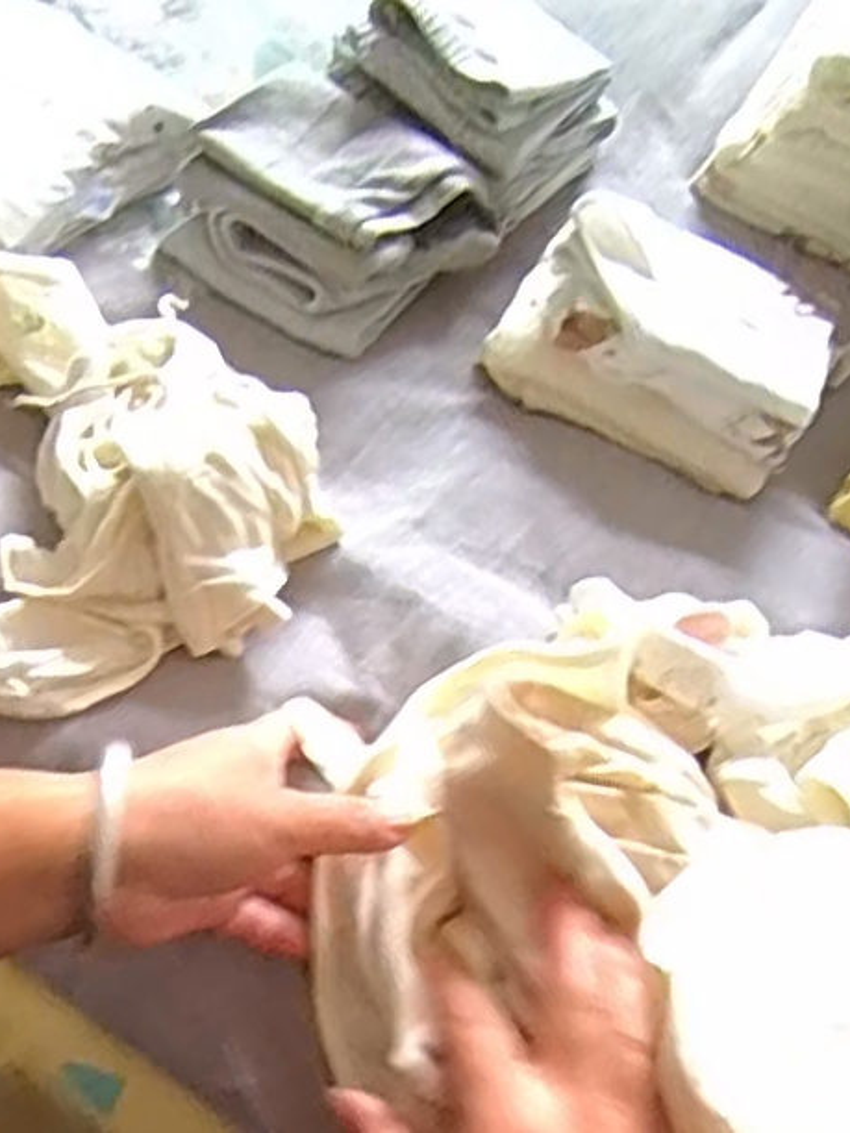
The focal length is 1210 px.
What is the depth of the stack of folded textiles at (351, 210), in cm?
62.0
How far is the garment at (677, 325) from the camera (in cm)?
60.6
